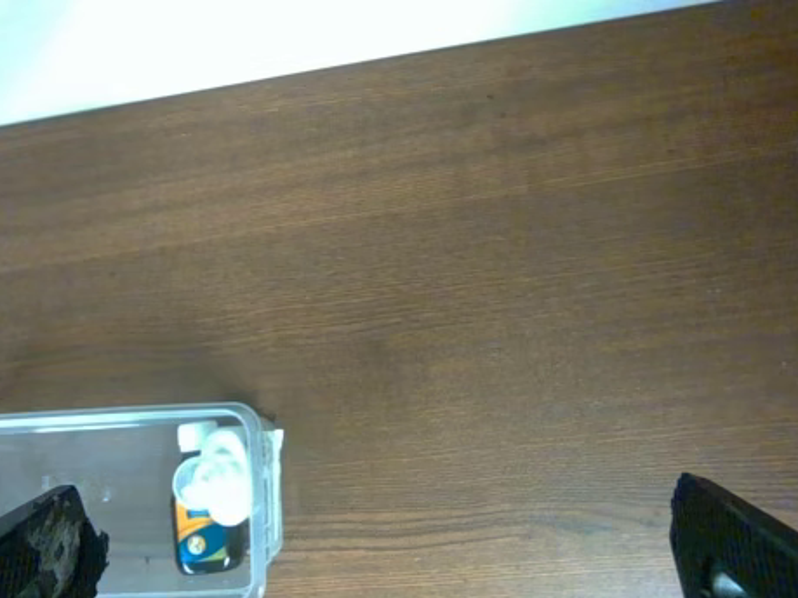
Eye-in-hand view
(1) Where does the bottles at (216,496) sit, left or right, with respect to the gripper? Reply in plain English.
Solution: With respect to the fingers, the bottles at (216,496) is located on the left.
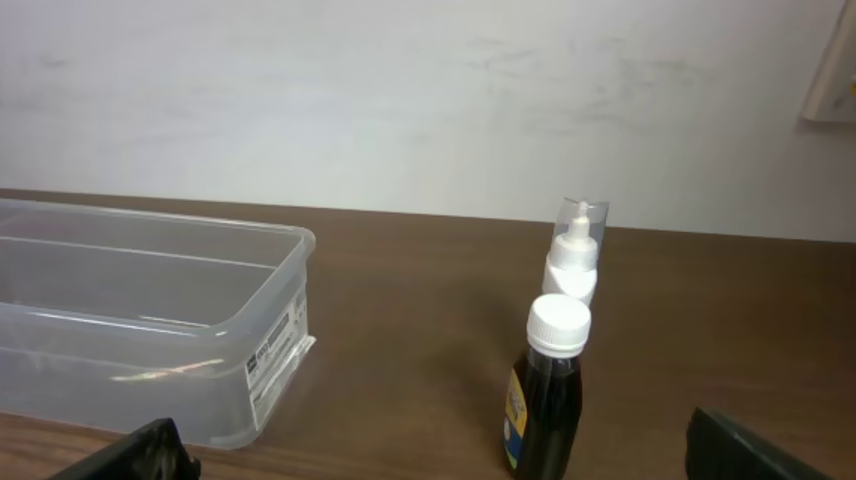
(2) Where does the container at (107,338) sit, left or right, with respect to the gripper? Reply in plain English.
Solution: With respect to the fingers, the container at (107,338) is located on the left.
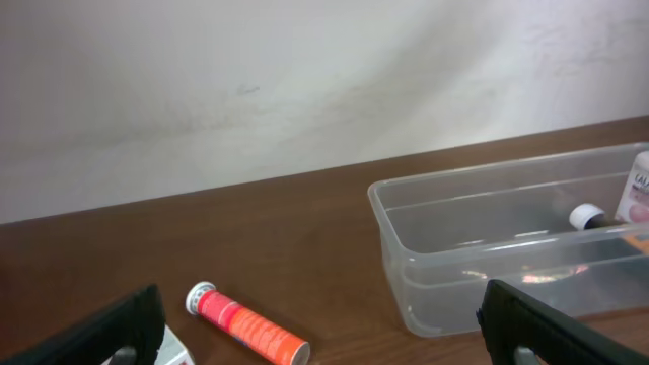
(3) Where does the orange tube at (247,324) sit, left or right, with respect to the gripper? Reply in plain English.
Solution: With respect to the fingers, the orange tube at (247,324) is located on the left.
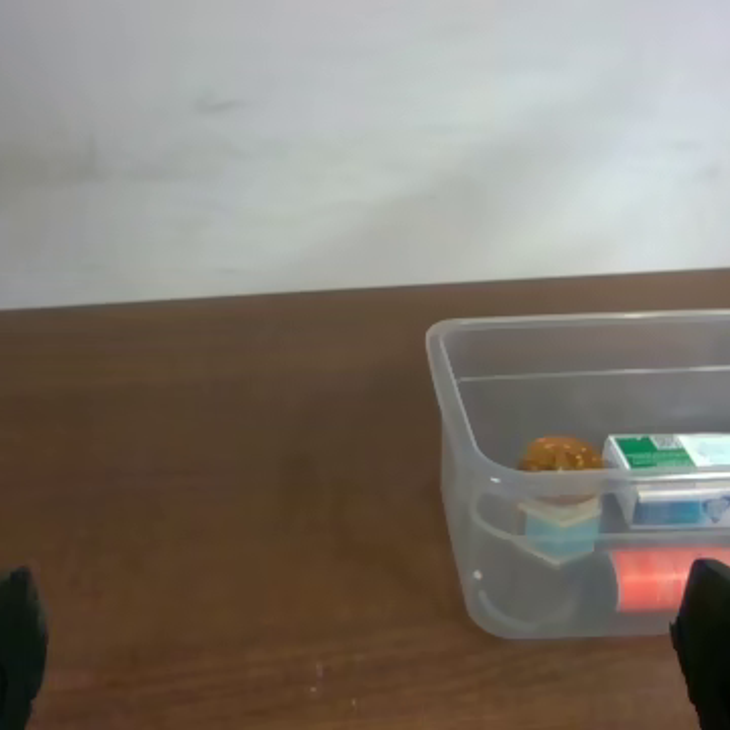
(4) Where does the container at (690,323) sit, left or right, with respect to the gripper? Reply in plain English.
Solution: With respect to the fingers, the container at (690,323) is located on the right.
